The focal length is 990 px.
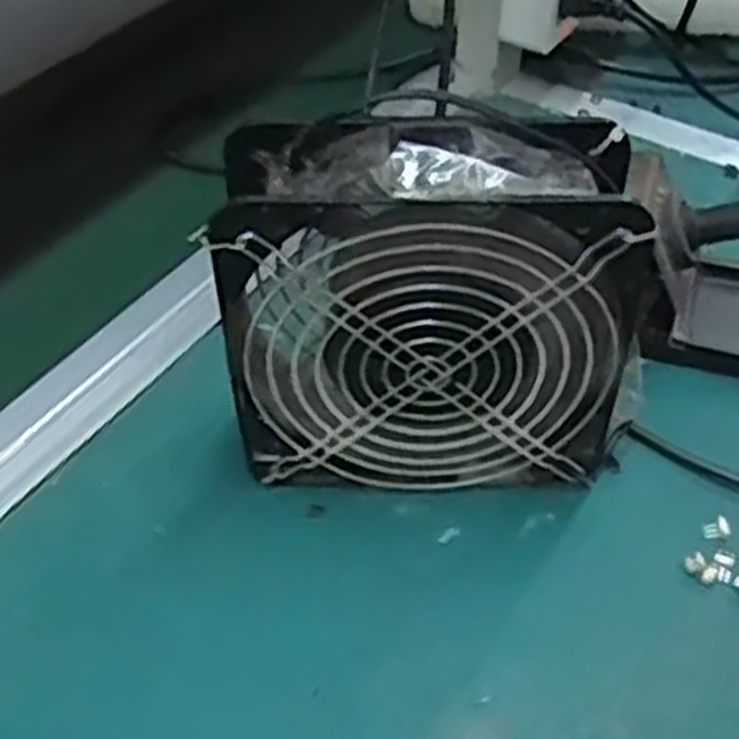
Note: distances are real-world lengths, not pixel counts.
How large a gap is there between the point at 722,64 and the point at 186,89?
0.384m

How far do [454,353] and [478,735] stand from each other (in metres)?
0.137

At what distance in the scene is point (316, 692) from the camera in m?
0.363

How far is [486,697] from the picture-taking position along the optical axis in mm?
358

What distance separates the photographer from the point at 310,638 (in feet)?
1.240

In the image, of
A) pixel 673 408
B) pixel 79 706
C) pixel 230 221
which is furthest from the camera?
pixel 673 408

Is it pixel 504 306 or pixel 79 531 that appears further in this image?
pixel 79 531

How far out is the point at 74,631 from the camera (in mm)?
382

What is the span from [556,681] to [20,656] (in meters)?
0.200

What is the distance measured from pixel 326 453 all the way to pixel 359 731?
0.110m

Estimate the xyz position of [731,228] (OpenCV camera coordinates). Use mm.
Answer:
(164, -64, 442)

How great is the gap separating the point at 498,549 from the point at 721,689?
0.100 meters

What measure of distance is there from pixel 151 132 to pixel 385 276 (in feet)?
1.502

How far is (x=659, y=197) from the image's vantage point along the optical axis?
45.3cm

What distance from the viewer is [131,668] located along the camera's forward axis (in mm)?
371

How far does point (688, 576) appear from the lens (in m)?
0.393

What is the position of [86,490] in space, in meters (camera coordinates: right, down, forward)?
(-0.120, 0.052, 0.428)

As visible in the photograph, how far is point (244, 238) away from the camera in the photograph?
328 mm

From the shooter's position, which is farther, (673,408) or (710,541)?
(673,408)

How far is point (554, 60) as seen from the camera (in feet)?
2.135

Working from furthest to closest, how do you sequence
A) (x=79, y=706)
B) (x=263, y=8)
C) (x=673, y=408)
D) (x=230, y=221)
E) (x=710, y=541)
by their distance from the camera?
1. (x=263, y=8)
2. (x=673, y=408)
3. (x=710, y=541)
4. (x=79, y=706)
5. (x=230, y=221)

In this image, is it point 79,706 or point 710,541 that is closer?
point 79,706

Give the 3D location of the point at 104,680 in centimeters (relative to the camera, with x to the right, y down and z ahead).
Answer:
(-9.7, 11.4, 36.8)
